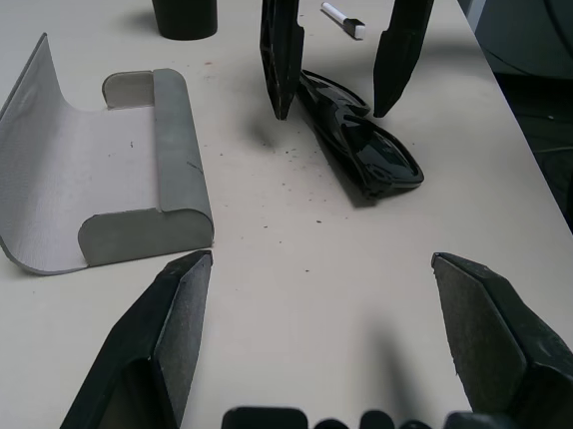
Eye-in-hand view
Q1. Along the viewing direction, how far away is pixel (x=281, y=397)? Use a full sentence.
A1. From the look of it, pixel (x=281, y=397) is 13.0 cm from the camera.

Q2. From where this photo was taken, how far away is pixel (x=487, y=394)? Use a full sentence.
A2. The estimated depth of pixel (x=487, y=394) from the camera is 8.3 cm.

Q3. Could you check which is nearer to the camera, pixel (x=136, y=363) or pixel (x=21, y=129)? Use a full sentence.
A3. Of pixel (x=136, y=363) and pixel (x=21, y=129), the camera is closer to pixel (x=136, y=363).

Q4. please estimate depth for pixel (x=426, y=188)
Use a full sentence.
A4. From the look of it, pixel (x=426, y=188) is 21.7 cm from the camera.

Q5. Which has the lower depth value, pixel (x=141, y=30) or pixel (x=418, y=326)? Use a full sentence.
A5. Between pixel (x=141, y=30) and pixel (x=418, y=326), the lens is nearest to pixel (x=418, y=326).

